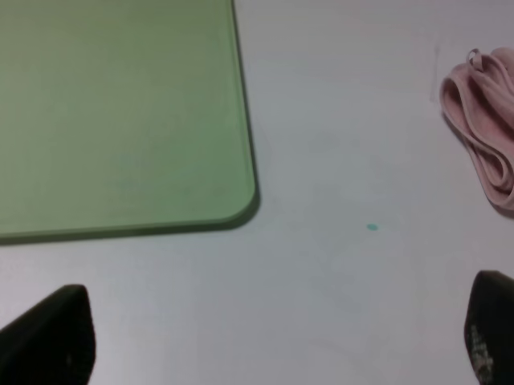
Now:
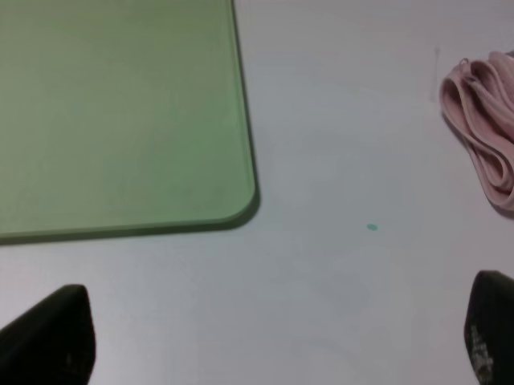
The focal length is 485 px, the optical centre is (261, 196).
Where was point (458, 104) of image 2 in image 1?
[459, 104]
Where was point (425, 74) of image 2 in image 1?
[425, 74]
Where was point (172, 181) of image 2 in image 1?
[172, 181]
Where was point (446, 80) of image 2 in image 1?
[447, 80]
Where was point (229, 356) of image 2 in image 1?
[230, 356]
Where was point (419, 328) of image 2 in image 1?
[420, 328]
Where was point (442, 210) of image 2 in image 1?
[443, 210]
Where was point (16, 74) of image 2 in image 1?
[15, 73]
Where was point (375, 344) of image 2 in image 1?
[376, 344]
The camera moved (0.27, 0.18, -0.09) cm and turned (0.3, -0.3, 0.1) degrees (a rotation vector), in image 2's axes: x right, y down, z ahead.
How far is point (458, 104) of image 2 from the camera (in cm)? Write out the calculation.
Same point in image 1: (459, 104)
Lens distortion: small
With the camera's turn undone = (459, 104) rotated by (-0.3, 0.3, -0.1) degrees = (462, 106)
Disparity in x = 462 - 458 = 4 px, too small to triangulate
Depth by eye ≈ 47.3 cm
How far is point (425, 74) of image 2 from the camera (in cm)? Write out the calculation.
Same point in image 1: (425, 74)
Lens distortion: small
With the camera's turn undone = (425, 74) rotated by (-0.3, 0.3, -0.1) degrees = (427, 76)
Disparity in x = 427 - 425 = 2 px, too small to triangulate
Depth by eye ≈ 53.7 cm
